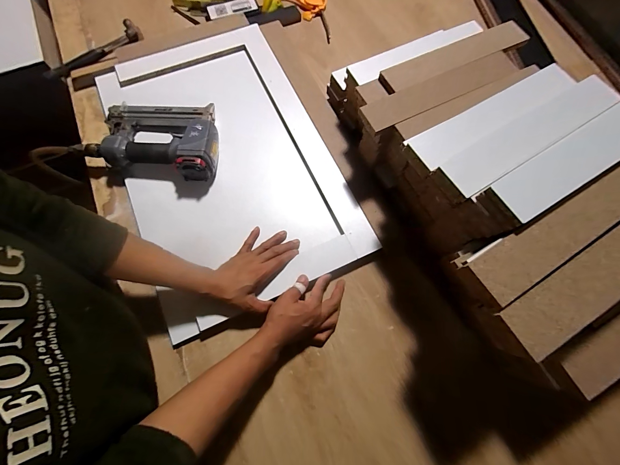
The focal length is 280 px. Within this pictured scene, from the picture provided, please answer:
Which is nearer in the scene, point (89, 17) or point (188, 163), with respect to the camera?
point (188, 163)

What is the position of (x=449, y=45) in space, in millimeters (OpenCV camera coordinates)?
(242, -325, 482)

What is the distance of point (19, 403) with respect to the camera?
185 mm

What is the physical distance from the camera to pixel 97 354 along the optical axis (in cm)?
28.3

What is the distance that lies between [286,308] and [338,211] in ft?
0.653

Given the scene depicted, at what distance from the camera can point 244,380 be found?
349 mm

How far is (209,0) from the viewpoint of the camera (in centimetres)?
70.1

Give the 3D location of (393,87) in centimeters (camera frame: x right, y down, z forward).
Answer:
(13.5, -23.5, 44.9)

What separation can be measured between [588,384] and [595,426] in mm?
217

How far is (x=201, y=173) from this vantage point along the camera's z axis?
49.8cm

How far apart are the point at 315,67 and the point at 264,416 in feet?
2.335

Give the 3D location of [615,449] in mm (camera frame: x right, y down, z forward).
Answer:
(463, 329, 421)

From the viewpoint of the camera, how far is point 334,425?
0.422 m

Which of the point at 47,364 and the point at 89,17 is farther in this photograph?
the point at 89,17

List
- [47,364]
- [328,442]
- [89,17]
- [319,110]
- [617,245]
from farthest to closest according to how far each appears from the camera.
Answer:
[89,17], [319,110], [328,442], [617,245], [47,364]

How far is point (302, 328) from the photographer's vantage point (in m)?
0.412

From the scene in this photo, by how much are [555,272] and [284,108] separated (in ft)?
1.743

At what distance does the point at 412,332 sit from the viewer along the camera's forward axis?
18.32 inches

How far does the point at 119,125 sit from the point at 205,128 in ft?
0.636

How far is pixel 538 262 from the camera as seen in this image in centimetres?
28.3

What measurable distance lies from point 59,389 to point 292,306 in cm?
26.3

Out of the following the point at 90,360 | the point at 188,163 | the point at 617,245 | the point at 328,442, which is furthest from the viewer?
the point at 188,163

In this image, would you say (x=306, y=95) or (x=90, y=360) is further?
(x=306, y=95)
